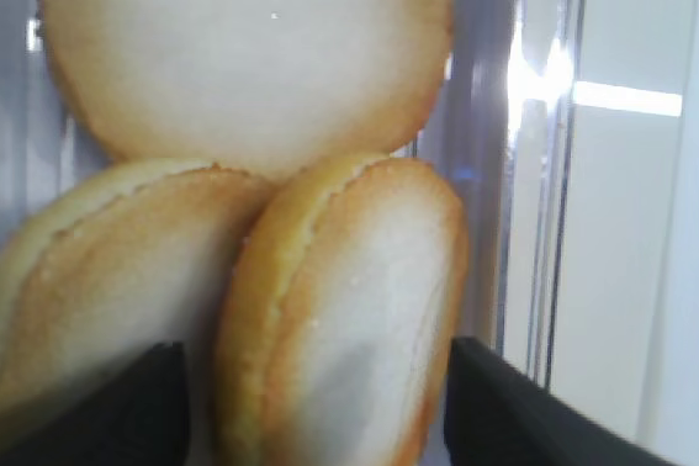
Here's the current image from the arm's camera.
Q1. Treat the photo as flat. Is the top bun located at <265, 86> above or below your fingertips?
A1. Above

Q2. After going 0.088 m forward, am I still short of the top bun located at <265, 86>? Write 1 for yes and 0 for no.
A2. 0

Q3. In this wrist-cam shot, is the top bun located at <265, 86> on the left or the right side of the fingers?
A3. Left

